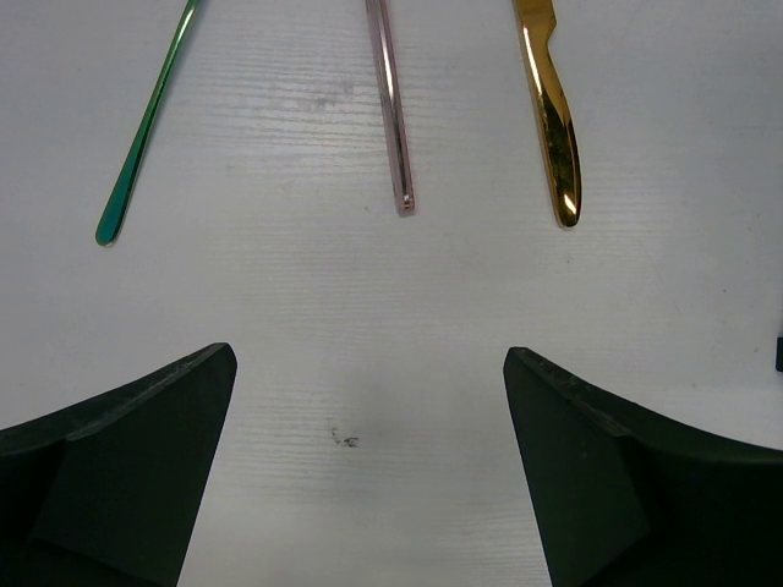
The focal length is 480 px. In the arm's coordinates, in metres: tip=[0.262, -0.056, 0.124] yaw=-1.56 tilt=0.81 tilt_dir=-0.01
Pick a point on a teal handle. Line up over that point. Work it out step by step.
Teal handle: pixel (138, 146)
Going straight down, the gripper lands at: (370, 316)
Offset right in the picture: about -0.123 m
Offset up in the picture: about 0.089 m
Picture right, in the arm's axes = (cos(yaw), sin(yaw)) = (cos(-1.56), sin(-1.56)) = (0.011, -1.000)
Picture up, in the arm's axes = (-sin(yaw), cos(yaw)) = (1.000, 0.011)
Move = offset right * picture right + offset up * picture up = -0.123 * (0.011, -1.000) + 0.089 * (1.000, 0.011) = (0.088, 0.124) m
New position = tip + move = (0.262, -0.056) + (0.088, 0.124) = (0.350, 0.068) m
Length of the move = sqrt(0.088^2 + 0.124^2) = 0.152 m
Lined up to begin with (within 0.02 m)? 0.152 >= 0.02, so no
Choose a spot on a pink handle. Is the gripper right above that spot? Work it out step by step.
Pink handle: pixel (392, 111)
Going straight down, the gripper lands at: (370, 316)
Offset right in the picture: about 0.010 m
Offset up in the picture: about 0.107 m
Picture right, in the arm's axes = (cos(yaw), sin(yaw)) = (cos(-1.56), sin(-1.56)) = (0.011, -1.000)
Picture up, in the arm's axes = (-sin(yaw), cos(yaw)) = (1.000, 0.011)
Move = offset right * picture right + offset up * picture up = 0.010 * (0.011, -1.000) + 0.107 * (1.000, 0.011) = (0.107, -0.009) m
New position = tip + move = (0.262, -0.056) + (0.107, -0.009) = (0.369, -0.065) m
Length of the move = sqrt(0.107^2 + (-0.009)^2) = 0.107 m
Lined up (within 0.02 m)? 0.107 >= 0.02, so no
